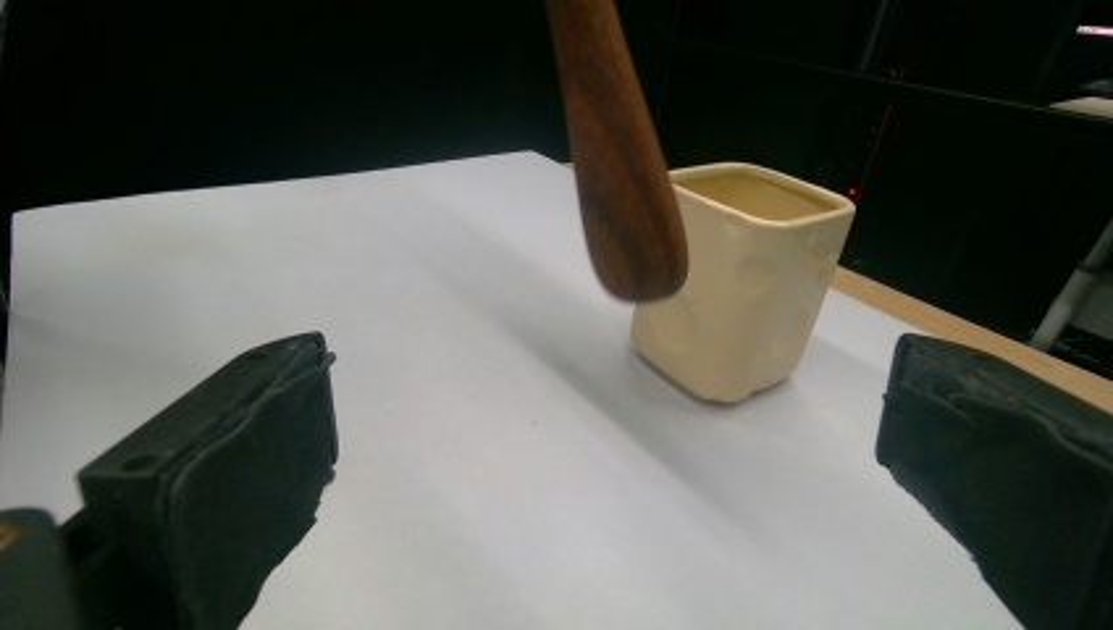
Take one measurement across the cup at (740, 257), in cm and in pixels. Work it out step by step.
Actual size ≈ 13.5 cm
Endpoints: (695, 396), (769, 172)
Apparent size = √((769 − 695)² + (396 − 172)²) = 236 px
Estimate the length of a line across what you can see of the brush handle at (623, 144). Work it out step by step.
Actual size ≈ 2.5 cm
Endpoints: (574, 157), (655, 136)
Apparent size = √((655 − 574)² + (157 − 136)²) = 84 px
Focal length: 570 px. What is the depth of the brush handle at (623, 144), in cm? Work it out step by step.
Distance = focal length × actual size ÷ apparent size = 570 × 2.5 ÷ 84 = 17.0 cm
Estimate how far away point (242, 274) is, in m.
0.39
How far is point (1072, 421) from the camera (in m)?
0.06
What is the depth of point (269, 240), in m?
0.44
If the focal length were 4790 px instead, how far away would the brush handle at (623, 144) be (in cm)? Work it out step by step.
Distance = focal length × actual size ÷ apparent size = 4790 × 2.5 ÷ 84 = 142.6 cm
